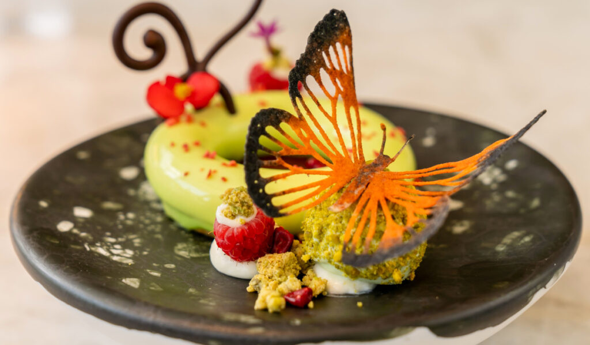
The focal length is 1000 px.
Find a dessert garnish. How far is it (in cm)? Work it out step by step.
Position in the image: (350, 158)
Edges: (289, 94), (433, 233)
Span in pixels = sqrt((433 - 289)^2 + (233 - 94)^2) = 200 px
Real span: about 6.1 cm
Distance = focal length * real span / span in pixels = 1000 * 6.1 / 200 = 30.5 cm
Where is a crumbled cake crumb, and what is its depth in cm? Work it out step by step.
Position in the image: (283, 279)
Edges: (249, 292), (313, 265)
Span in pixels = sqrt((313 - 249)^2 + (292 - 265)^2) = 69 px
Real span: about 2.2 cm
Distance = focal length * real span / span in pixels = 1000 * 2.2 / 69 = 31.9 cm
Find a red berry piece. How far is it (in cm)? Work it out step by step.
Position in the image: (246, 238)
Edges: (217, 244), (273, 231)
Span in pixels = sqrt((273 - 217)^2 + (244 - 231)^2) = 57 px
Real span: about 1.9 cm
Distance = focal length * real span / span in pixels = 1000 * 1.9 / 57 = 33.3 cm
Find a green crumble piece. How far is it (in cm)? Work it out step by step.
Position in the image: (333, 236)
Edges: (301, 224), (418, 264)
Span in pixels = sqrt((418 - 301)^2 + (264 - 224)^2) = 124 px
Real span: about 3.8 cm
Distance = focal length * real span / span in pixels = 1000 * 3.8 / 124 = 30.6 cm
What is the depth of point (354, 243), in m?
0.295
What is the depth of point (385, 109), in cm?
47.9
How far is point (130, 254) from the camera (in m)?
0.345
